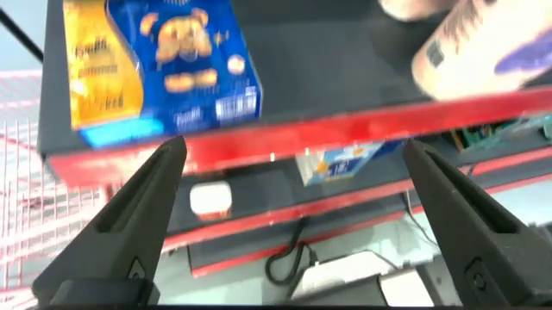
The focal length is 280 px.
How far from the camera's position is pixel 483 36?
0.263m

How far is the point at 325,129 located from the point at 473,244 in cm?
23.9

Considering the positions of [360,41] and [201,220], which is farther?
[201,220]

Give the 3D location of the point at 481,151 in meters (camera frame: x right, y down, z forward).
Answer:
(0.606, -0.019, 0.816)

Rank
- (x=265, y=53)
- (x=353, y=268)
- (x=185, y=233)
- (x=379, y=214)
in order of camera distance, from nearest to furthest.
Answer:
(x=265, y=53) → (x=185, y=233) → (x=353, y=268) → (x=379, y=214)

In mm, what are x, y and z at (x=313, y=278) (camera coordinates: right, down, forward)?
(123, 392, 910)

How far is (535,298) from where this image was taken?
0.206 feet

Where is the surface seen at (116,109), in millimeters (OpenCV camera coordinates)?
(-130, -40, 226)

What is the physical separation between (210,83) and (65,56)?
0.168 meters

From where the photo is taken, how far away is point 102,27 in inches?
9.90

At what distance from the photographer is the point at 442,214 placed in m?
0.097

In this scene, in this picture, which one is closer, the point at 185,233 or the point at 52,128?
the point at 52,128

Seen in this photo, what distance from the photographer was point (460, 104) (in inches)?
13.62

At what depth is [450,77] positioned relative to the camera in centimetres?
30.9

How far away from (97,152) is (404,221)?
1.275 m

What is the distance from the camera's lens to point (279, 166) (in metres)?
0.721

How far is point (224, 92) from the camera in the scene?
24.2 centimetres

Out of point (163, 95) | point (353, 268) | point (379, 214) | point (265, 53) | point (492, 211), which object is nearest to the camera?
point (492, 211)

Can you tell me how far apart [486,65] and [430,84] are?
56 millimetres

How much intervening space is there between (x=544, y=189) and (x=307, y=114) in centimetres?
169.2

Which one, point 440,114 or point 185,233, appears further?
point 185,233

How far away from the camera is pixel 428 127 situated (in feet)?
1.182

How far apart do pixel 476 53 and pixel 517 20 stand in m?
0.040
